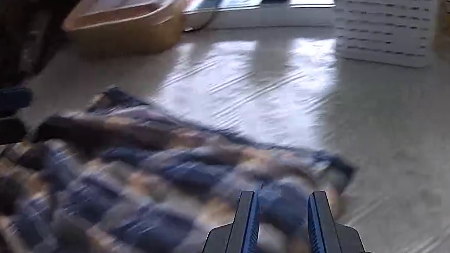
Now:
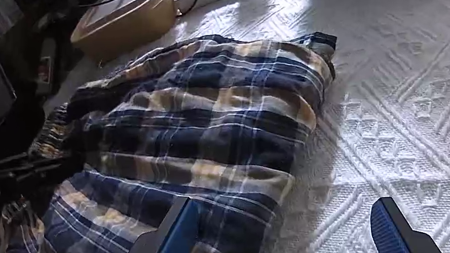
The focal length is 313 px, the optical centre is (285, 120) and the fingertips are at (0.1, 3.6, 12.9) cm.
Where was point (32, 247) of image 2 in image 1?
out of view
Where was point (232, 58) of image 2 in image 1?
[234, 171]
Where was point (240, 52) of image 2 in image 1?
[245, 164]
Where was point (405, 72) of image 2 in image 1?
[417, 235]
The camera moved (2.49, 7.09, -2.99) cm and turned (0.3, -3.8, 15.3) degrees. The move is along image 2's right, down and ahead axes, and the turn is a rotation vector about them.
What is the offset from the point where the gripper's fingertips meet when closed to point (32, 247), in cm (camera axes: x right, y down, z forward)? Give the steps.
In image 1: out of view, so can't triangulate
Depth by eye ≈ 13.4 cm
Right of the camera ≈ -15.7 cm
Down from the camera ≈ 7.9 cm
From the fingertips = (right, down, depth) - fingertips = (-15.7, 7.9, 13.4) - (0.1, 3.6, 12.9) = (-15.8, 4.3, 0.5) cm
Would the fingertips close on that exact spot? no
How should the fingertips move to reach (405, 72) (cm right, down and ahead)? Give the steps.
In image 1: (417, 235)
Lens distortion: too large to triangulate
Depth by eye ≈ 17.9 cm
Right of the camera ≈ 7.4 cm
Down from the camera ≈ -2.9 cm
From the fingertips = (right, down, depth) - fingertips = (7.4, -2.9, 17.9) - (0.1, 3.6, 12.9) = (7.3, -6.5, 5.0) cm
Would the fingertips close on that exact spot? no
